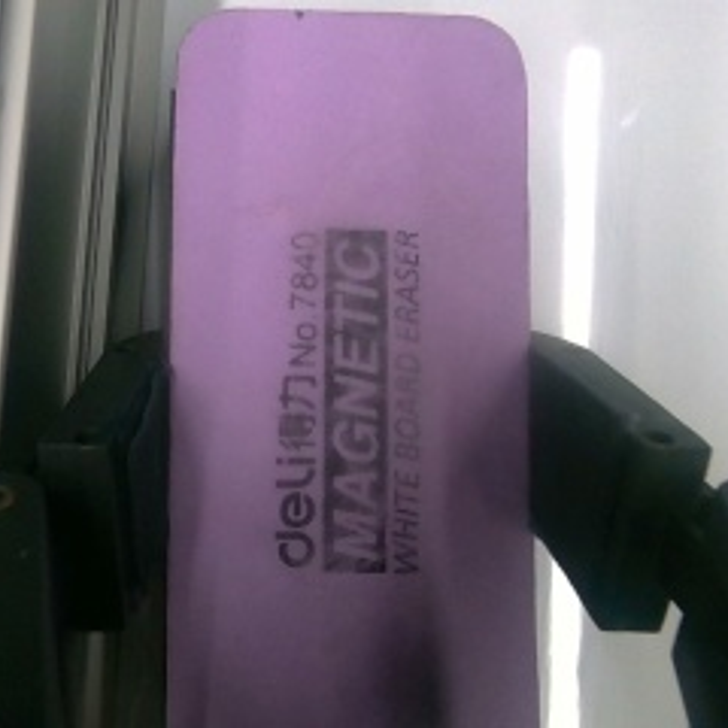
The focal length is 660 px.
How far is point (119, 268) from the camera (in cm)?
11.6
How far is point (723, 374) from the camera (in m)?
0.12
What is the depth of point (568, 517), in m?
0.08
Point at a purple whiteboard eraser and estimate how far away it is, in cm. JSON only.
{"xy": [353, 553], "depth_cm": 8.4}
